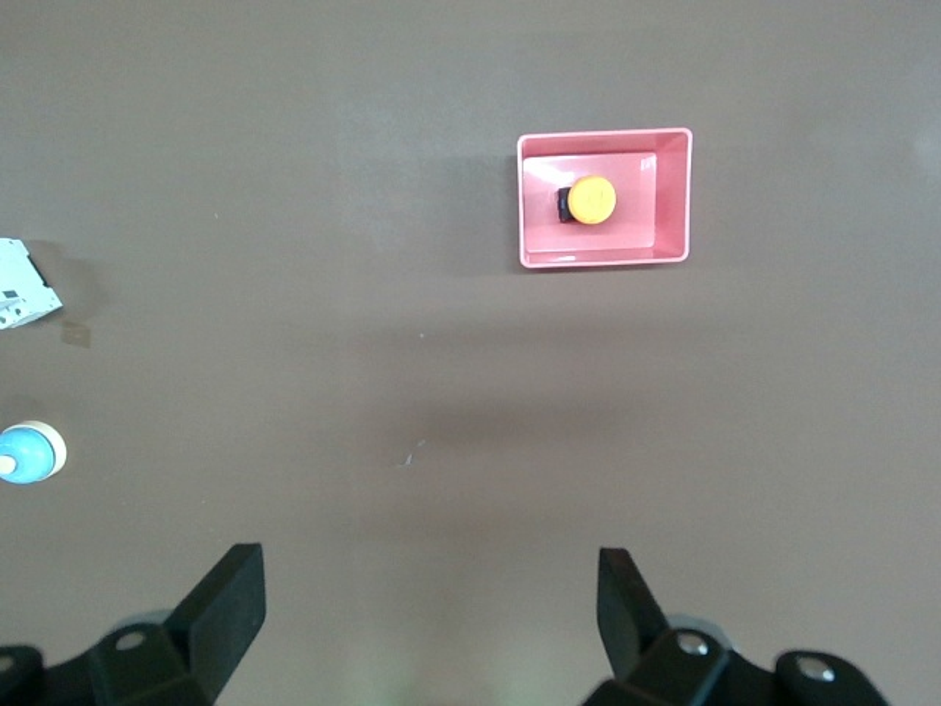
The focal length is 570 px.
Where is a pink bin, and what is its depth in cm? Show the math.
Pixel: (644, 162)
Opposite edges: (519, 202), (688, 194)
Size in pixels = sqrt((688 - 519)^2 + (202 - 194)^2) = 169 px
Physical size ≈ 15.2 cm
Distance from the camera = focal length * physical size / size in pixels = 570 * 15.2 / 169 = 51.3 cm
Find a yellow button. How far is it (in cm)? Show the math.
Pixel: (593, 197)
Opposite edges: (591, 175), (591, 224)
Size in pixels = 224 - 175 = 49 px
Physical size ≈ 3.9 cm
Distance from the camera = focal length * physical size / size in pixels = 570 * 3.9 / 49 = 45.4 cm
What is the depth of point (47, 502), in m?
0.62
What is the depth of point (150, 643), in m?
0.11
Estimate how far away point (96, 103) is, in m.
0.53
